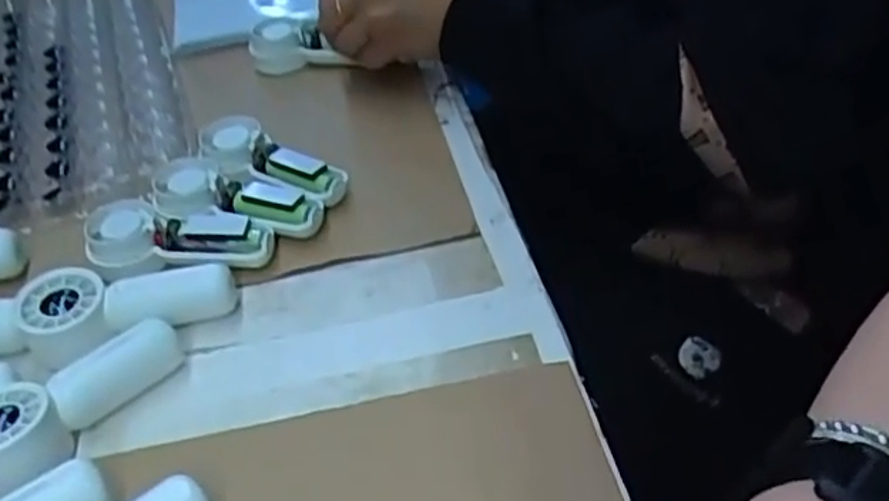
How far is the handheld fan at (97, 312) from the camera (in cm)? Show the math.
Opposite edges: (0, 341), (229, 267)
Physical span ≈ 13.2 cm
Span in pixels = sqrt((229 - 0)^2 + (341 - 267)^2) = 241 px
Focal length ≈ 830 px
Depth = focal length * physical span / span in pixels = 830 * 13.2 / 241 = 45.5 cm
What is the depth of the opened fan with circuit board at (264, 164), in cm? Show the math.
Opposite edges: (199, 132), (348, 181)
Physical span ≈ 10.2 cm
Span in pixels = sqrt((348 - 199)^2 + (181 - 132)^2) = 157 px
Depth = focal length * physical span / span in pixels = 830 * 10.2 / 157 = 53.9 cm
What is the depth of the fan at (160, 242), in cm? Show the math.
Opposite edges: (85, 245), (273, 231)
Physical span ≈ 11.2 cm
Span in pixels = sqrt((273 - 85)^2 + (245 - 231)^2) = 189 px
Depth = focal length * physical span / span in pixels = 830 * 11.2 / 189 = 49.2 cm
